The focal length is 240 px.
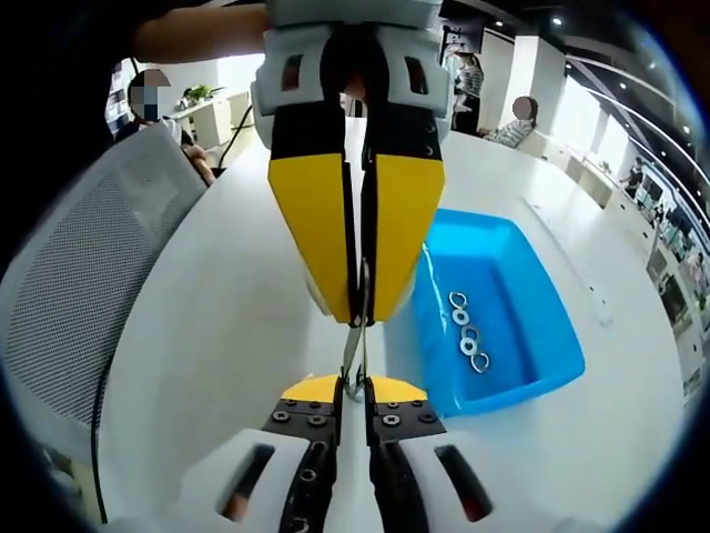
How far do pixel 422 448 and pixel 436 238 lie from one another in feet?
0.626

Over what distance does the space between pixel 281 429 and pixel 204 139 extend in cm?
373.4

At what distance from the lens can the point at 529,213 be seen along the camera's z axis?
324 mm

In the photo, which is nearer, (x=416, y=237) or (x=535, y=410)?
(x=416, y=237)

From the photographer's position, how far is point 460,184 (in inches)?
14.08

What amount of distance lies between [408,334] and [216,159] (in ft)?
3.709

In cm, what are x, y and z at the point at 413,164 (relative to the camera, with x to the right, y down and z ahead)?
(1.6, -3.0, 6.0)

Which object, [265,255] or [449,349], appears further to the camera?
[265,255]

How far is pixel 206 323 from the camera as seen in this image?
0.166 metres

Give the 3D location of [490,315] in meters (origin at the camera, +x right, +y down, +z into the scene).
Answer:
(0.121, 0.040, 0.185)

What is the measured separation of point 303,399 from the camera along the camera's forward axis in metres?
0.083

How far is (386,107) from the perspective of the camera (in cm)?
6.1

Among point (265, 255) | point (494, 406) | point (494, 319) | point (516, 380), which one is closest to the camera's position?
point (494, 406)

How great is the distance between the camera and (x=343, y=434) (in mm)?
123

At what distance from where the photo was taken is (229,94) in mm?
2393

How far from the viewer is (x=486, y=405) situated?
3.57 inches

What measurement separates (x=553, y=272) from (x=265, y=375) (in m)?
0.345

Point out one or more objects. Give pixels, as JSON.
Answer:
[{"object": "thin metal tweezers", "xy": [355, 332]}, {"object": "mesh chair", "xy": [79, 254]}]
